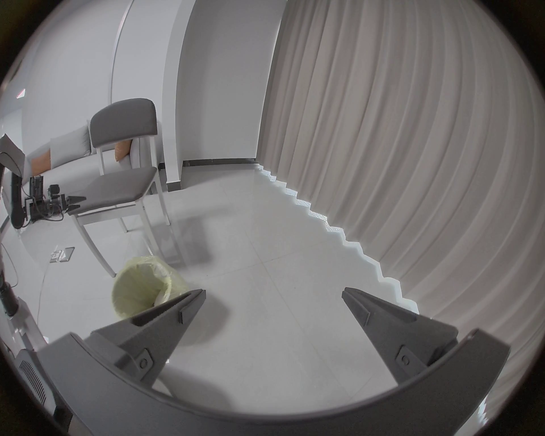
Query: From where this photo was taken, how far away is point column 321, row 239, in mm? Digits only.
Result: 1067
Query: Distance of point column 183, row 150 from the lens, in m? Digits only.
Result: 1.67
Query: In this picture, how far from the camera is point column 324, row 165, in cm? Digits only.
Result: 118
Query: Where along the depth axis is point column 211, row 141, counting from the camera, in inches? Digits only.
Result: 70
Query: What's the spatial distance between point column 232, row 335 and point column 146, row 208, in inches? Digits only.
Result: 46
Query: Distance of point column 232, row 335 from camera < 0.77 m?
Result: yes
